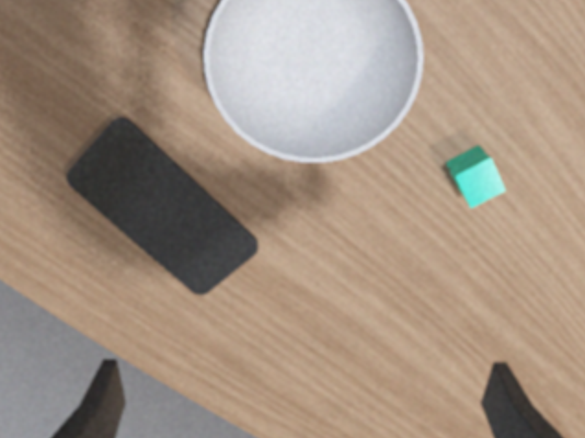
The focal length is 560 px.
Q: How far is the spot at (536, 326) located from the phone @ (160, 207)? Answer in centimeters. Answer in JSON.
A: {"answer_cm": 35.3}
Q: How far is it from the bowl @ (313, 57) over to the block @ (475, 175)? Answer in centimeters. Answer in JSON.
A: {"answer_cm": 14.1}
Q: From the camera, how far is the bowl @ (313, 57)? Answer in centimeters. Answer in JSON.
A: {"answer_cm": 37.8}
